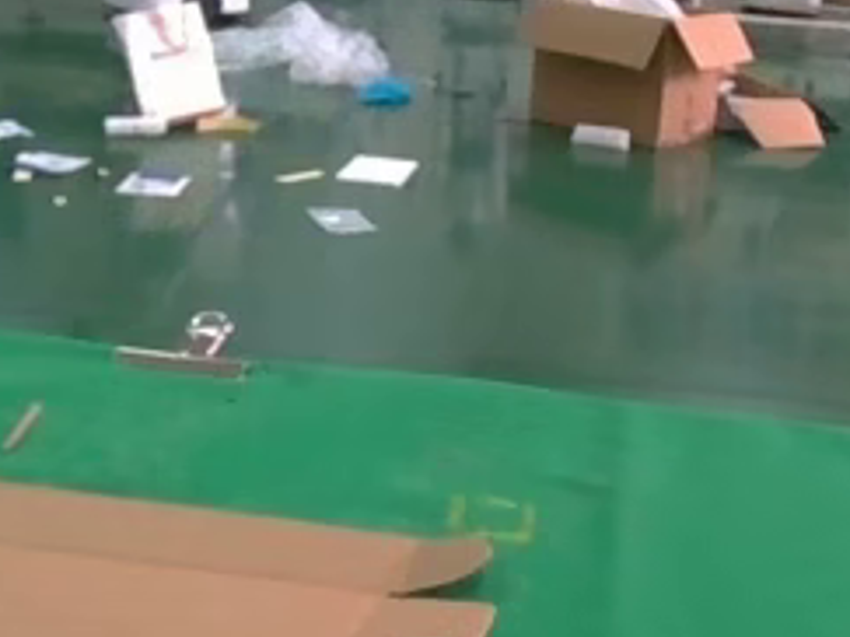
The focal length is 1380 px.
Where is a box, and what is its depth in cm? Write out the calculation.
Pixel: (624, 71)
Edges: (532, 64), (720, 84)
Apparent span = √((720 - 532)² + (84 - 64)²) = 189 px
Physical span ≈ 56.0 cm
Distance = focal length · physical span / apparent span = 1380 · 56.0 / 189 = 408.9 cm
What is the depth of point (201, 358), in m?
0.76
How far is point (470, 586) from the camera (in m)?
0.57
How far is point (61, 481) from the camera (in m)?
0.62
